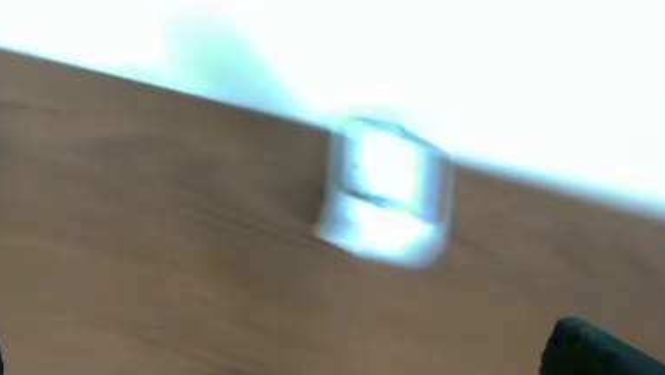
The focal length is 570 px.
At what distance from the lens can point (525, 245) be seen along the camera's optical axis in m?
0.683

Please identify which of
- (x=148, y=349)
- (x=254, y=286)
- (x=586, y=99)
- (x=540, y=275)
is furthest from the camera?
(x=540, y=275)

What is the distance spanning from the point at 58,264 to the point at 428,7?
414 millimetres

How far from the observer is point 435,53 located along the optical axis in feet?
1.874

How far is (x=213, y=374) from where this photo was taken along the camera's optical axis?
1.670 ft

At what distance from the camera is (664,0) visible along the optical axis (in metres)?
0.508

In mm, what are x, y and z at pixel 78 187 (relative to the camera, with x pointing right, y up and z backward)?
(-256, -1, -551)

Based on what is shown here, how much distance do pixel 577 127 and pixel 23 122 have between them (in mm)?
598

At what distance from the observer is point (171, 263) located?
0.545 metres

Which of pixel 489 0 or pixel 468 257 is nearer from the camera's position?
pixel 489 0

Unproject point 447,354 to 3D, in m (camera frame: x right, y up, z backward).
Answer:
(0.110, -0.162, -0.587)

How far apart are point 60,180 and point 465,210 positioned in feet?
1.459

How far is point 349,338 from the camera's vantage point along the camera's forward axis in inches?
22.19

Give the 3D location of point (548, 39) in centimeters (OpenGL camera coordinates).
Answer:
(20.0, 13.9, -55.0)

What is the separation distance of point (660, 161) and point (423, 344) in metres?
0.359

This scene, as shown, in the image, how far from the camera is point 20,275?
495 millimetres

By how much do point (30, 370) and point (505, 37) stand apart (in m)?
0.516

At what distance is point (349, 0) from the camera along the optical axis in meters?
0.521

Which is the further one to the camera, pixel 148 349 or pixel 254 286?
pixel 254 286

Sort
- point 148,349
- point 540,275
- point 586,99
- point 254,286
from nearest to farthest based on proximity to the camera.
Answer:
point 148,349
point 254,286
point 586,99
point 540,275

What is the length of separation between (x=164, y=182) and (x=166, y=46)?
143 mm

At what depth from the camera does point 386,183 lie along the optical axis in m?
0.581

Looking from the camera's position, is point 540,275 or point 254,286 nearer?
point 254,286
